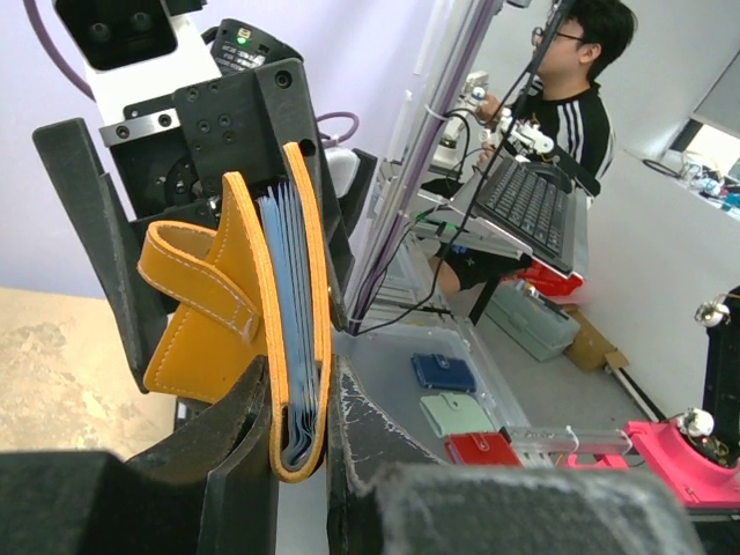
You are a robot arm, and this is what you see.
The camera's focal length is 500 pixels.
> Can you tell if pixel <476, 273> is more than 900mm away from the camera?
yes
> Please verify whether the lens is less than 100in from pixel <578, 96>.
yes
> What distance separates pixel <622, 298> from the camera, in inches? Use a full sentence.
Pixel <622, 298> is at a depth of 108in.
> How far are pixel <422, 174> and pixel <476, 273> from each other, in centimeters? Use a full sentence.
The Euclidean distance from pixel <422, 174> to pixel <476, 273> measures 88cm.
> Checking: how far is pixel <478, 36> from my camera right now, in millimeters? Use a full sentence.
Pixel <478, 36> is at a depth of 664mm.
